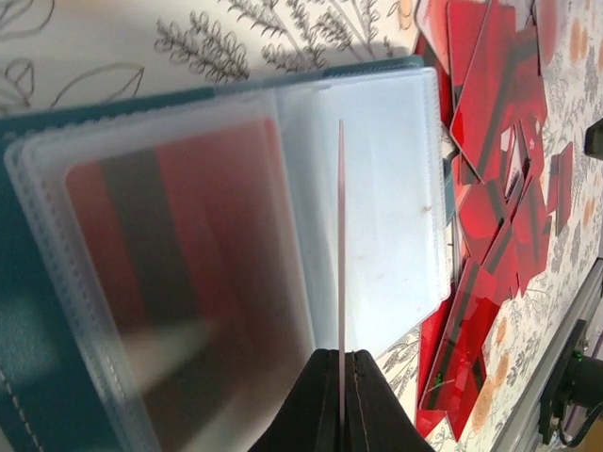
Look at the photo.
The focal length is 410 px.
From the camera, how far is point [244, 253]? It's about 11.4 cm away.
If I'm looking through this camera, how far away is point [73, 316]? Looks like 8.6 cm.
Point [574, 342] vs point [284, 211], which is nearer the lens? It looks like point [284, 211] is nearer.
Work out how far point [351, 320] is from the camera's viewpoint. The camera is 15.3 cm from point [351, 320].
Estimate how far point [71, 204] lies from point [236, 182] in the physical scene. About 3.9 cm, straight-line.
